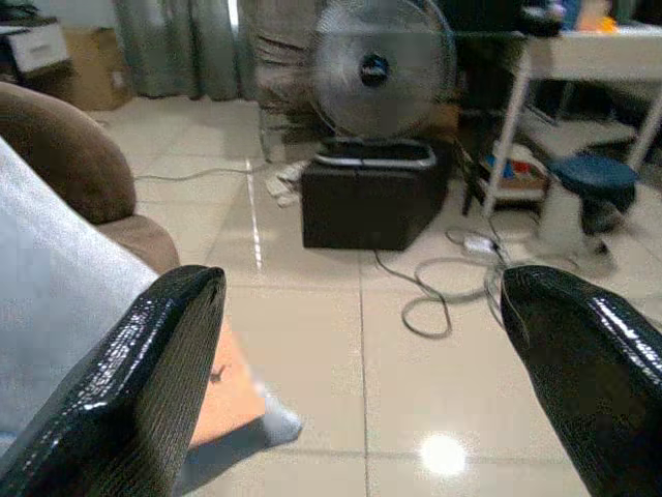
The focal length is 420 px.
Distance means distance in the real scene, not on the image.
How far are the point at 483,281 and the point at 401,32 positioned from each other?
76.9 centimetres

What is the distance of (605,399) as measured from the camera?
0.069 m

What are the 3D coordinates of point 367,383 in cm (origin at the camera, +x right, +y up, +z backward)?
(9.0, -33.5, -102.2)

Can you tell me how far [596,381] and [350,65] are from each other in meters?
1.260

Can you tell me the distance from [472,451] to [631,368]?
3.157ft

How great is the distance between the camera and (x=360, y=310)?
122.4 centimetres

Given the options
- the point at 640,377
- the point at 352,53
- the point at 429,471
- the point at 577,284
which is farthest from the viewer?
the point at 352,53

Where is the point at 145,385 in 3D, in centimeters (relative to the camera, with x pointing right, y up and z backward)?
(-2.7, -2.0, -6.1)

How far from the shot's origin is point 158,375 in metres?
0.064

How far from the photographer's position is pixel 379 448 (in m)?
0.901

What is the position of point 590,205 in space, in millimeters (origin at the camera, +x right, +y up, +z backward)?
(796, 121, -1292)

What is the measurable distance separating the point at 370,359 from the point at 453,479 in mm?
324

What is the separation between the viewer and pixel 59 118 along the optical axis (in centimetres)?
89.9

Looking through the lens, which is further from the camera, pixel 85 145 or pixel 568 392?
pixel 85 145

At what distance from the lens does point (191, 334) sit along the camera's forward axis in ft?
0.255

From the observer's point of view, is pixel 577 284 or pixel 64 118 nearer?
pixel 577 284

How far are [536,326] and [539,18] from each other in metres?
1.483

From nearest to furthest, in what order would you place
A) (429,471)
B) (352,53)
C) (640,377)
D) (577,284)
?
(640,377), (577,284), (429,471), (352,53)

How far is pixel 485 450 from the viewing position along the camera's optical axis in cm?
89.3

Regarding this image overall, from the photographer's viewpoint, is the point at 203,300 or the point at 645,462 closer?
the point at 645,462

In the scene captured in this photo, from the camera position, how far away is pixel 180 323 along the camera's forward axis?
73mm

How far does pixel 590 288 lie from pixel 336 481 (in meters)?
0.904

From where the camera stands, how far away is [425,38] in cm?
115.5
